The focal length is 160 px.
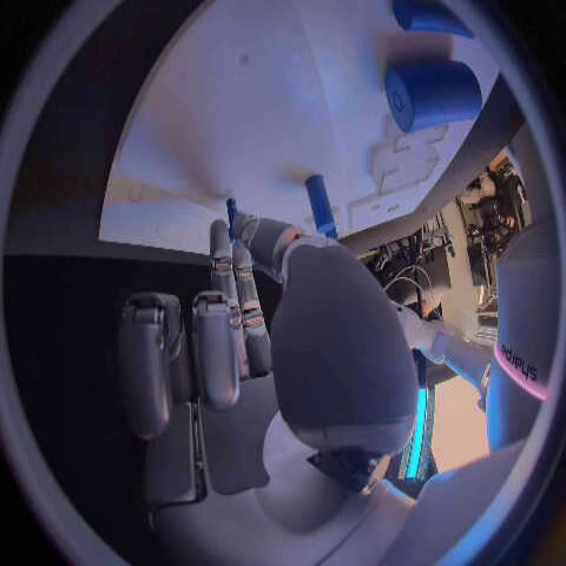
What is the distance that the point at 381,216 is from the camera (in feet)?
0.859

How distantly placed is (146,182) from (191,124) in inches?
2.12

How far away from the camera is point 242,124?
74mm

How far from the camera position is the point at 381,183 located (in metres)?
0.130

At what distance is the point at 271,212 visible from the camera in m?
0.182

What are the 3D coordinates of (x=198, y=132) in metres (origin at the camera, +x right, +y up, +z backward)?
(-0.046, 0.069, -0.069)

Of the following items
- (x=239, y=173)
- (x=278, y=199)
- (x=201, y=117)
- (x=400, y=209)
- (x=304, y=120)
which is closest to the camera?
(x=201, y=117)

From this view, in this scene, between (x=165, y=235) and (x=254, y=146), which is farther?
(x=165, y=235)

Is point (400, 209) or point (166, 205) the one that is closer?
point (166, 205)

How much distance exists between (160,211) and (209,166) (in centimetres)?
7.0

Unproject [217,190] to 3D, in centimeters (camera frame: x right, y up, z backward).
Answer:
(-5.2, 6.3, -12.2)

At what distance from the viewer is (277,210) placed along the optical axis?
180 millimetres

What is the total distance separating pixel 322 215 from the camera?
0.119m

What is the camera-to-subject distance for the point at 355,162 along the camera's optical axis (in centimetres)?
12.5

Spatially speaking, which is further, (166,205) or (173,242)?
(173,242)

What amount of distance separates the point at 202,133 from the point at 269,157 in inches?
2.00

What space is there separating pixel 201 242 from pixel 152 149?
6.00 inches

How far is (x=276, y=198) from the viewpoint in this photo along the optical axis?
0.517 ft

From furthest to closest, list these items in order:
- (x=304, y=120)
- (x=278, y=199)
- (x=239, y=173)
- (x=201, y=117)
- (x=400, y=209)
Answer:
(x=400, y=209), (x=278, y=199), (x=239, y=173), (x=304, y=120), (x=201, y=117)

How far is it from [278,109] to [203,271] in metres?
0.302

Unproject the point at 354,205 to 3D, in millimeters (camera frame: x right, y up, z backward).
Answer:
(109, 88, -204)

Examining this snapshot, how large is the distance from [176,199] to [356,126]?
0.154 meters

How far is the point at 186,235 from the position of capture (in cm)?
18.1
